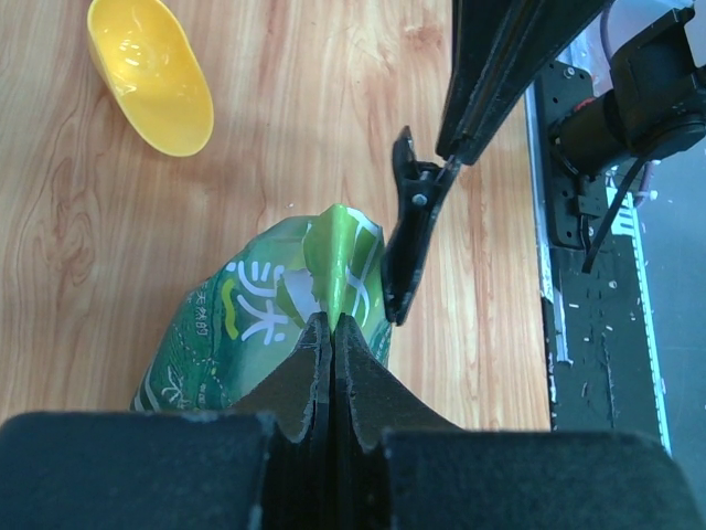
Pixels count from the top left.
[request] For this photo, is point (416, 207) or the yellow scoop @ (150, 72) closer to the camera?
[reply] point (416, 207)
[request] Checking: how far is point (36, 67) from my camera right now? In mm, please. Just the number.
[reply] 303
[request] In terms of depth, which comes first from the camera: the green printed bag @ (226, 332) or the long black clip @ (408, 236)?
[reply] long black clip
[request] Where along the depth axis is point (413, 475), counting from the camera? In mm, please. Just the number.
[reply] 31
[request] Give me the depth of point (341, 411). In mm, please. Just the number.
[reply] 80
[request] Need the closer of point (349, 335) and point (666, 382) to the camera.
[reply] point (349, 335)
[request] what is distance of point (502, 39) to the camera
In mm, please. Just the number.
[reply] 130
